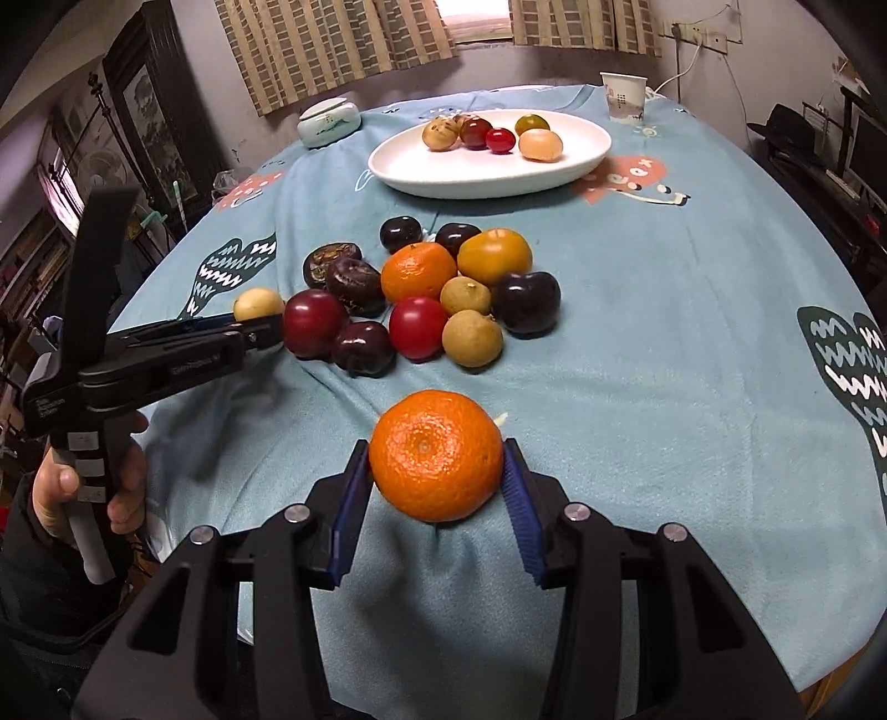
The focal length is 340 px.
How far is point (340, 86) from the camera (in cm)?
97.2
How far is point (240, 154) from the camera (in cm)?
127.4
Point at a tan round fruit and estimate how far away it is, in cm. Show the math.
Position in the image: (472, 338)
Endpoints: (444, 326), (499, 353)
Apparent size = sqrt((499 - 444)^2 + (353 - 326)^2) = 61 px
Real size: about 2.9 cm
Distance from the camera = focal length * real size / apparent size = 340 * 2.9 / 61 = 16.2 cm
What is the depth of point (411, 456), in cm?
10.3
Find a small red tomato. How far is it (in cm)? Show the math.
Position in the image: (417, 321)
Endpoints: (409, 359), (423, 297)
Apparent size = sqrt((423 - 409)^2 + (359 - 297)^2) = 64 px
Real size: about 3.2 cm
Distance from the camera = focal length * real size / apparent size = 340 * 3.2 / 64 = 17.0 cm
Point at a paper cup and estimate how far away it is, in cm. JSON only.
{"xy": [630, 111], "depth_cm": 33.1}
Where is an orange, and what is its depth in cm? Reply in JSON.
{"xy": [436, 446], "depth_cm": 10.4}
